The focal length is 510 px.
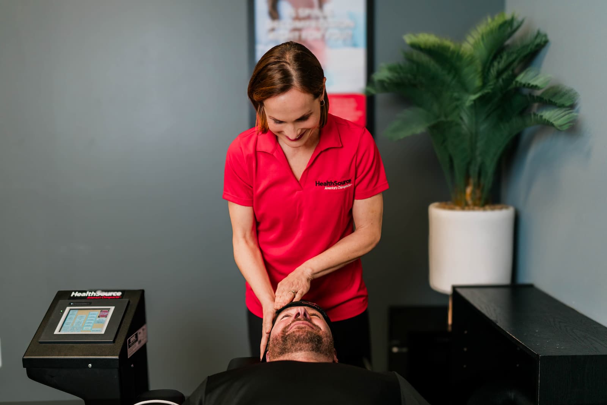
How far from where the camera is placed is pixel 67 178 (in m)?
2.76

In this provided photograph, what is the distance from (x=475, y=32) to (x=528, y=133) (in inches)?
23.9

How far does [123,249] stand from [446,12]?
2.18m

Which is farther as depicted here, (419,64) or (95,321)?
(419,64)

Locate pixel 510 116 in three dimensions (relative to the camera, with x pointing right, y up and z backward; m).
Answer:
(0.96, 0.40, -2.35)

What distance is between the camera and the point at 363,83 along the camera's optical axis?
2723 millimetres

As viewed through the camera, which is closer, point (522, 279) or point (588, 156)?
point (588, 156)

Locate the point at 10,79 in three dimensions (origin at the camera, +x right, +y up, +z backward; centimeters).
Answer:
(-155, 65, -268)

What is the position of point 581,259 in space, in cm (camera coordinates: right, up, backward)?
(109, -22, -199)

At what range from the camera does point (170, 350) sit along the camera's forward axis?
2.90 m

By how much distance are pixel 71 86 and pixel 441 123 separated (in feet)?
6.31

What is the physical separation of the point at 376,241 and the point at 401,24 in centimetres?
151

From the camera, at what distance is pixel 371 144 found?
1.68 m

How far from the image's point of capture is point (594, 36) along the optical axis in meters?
1.90

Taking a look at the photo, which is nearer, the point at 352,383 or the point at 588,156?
the point at 352,383

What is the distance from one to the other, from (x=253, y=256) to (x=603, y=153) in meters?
1.32

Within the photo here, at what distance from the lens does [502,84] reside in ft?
7.36

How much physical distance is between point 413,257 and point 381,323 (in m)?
0.43

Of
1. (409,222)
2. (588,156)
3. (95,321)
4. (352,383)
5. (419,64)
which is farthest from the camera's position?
(409,222)

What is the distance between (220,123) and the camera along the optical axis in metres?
2.77

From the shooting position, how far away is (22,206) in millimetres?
2764

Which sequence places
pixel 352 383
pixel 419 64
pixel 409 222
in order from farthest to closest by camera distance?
pixel 409 222 → pixel 419 64 → pixel 352 383

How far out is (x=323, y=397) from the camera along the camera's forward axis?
1170 millimetres
